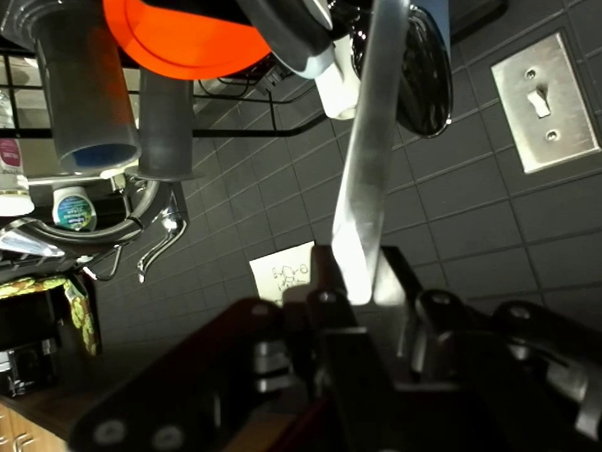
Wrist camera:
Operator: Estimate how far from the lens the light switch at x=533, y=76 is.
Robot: Roughly 16.7 inches.
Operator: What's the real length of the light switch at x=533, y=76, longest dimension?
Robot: Estimated 4.4 inches.
